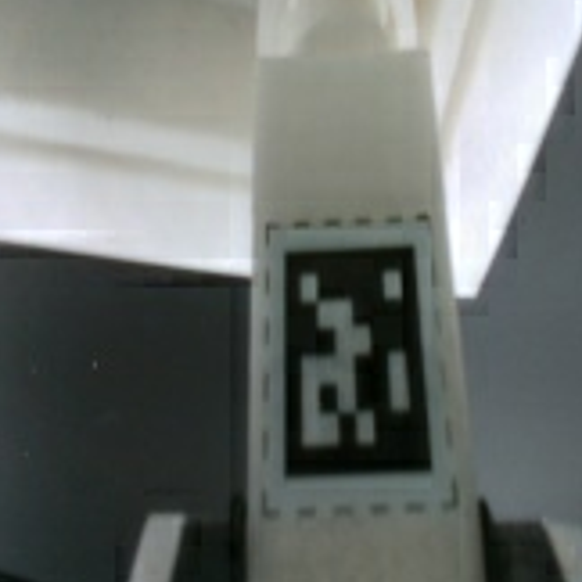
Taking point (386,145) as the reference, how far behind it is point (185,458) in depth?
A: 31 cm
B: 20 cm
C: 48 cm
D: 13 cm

B

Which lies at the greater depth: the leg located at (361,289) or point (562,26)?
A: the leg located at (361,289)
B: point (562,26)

B

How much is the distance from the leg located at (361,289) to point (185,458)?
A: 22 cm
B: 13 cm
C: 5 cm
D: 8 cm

A

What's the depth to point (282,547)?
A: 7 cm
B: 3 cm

A

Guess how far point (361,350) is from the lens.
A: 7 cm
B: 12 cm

A

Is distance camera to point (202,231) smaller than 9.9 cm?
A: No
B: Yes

A

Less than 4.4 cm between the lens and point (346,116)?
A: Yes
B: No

B

